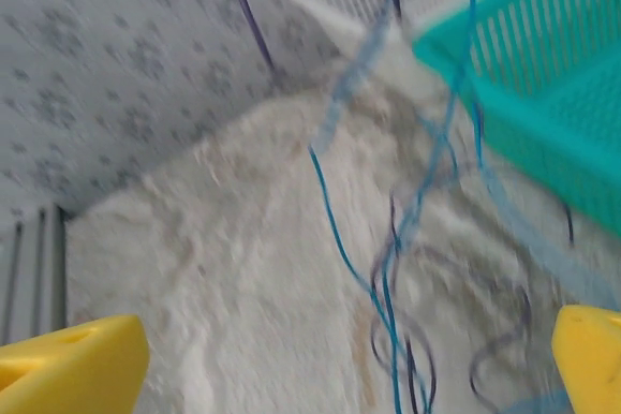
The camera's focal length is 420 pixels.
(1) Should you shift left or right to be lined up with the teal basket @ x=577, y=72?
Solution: Right.
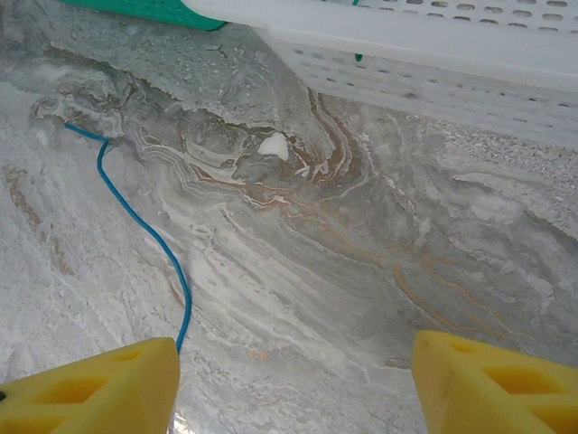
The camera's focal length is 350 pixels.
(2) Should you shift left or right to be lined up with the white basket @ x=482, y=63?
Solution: Right.
